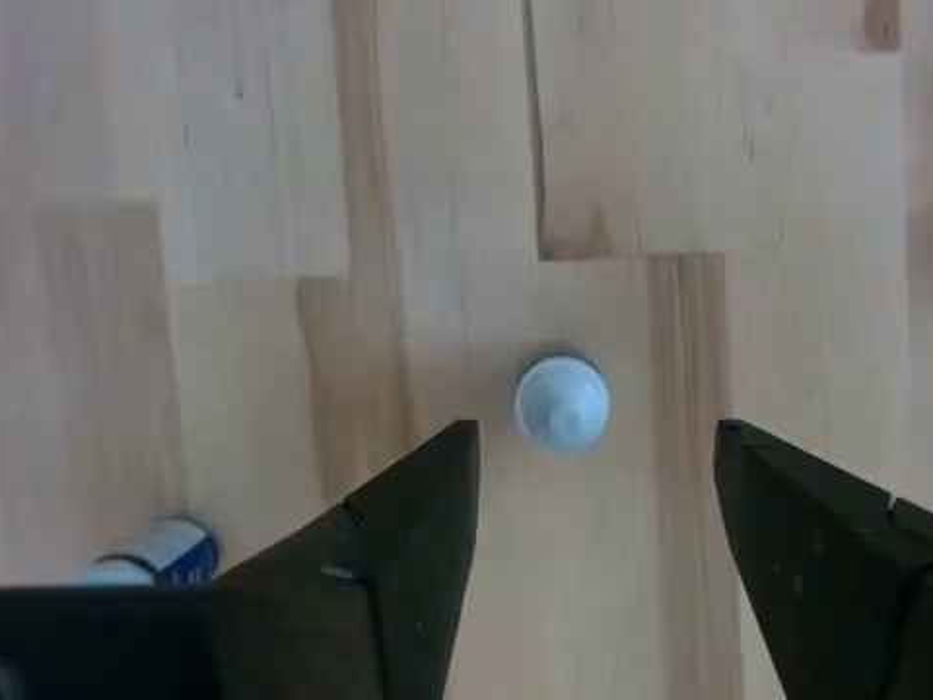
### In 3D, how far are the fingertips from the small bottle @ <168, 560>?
About 0.098 metres

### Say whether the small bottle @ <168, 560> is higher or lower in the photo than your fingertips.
Lower

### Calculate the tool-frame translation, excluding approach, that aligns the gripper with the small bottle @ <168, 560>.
Left 0.092 metres and down 0.033 metres

